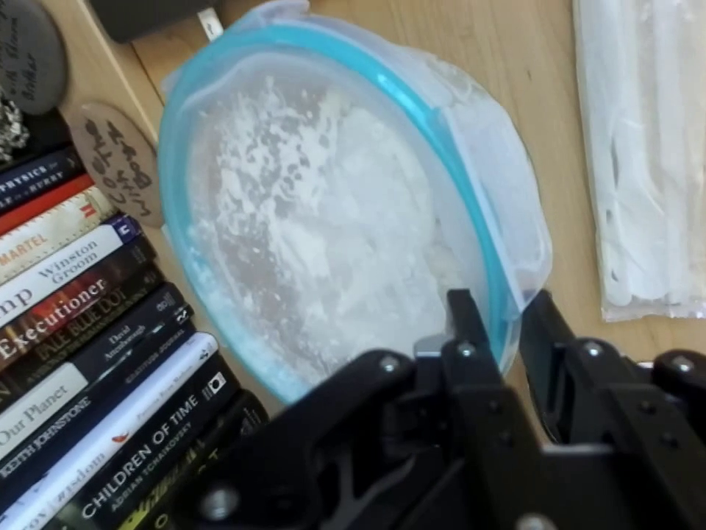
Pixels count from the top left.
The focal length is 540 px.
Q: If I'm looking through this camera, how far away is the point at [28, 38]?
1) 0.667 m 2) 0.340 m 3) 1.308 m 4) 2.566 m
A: 2
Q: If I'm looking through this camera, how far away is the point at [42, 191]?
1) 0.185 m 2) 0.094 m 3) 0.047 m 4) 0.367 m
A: 4
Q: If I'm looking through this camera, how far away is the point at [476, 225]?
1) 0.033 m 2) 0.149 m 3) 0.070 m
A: 2
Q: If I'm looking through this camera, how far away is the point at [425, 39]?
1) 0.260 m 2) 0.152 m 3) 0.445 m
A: 1
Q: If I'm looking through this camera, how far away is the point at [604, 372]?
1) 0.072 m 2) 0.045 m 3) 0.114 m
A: 3
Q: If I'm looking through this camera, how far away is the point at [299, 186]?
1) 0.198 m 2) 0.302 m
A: 1
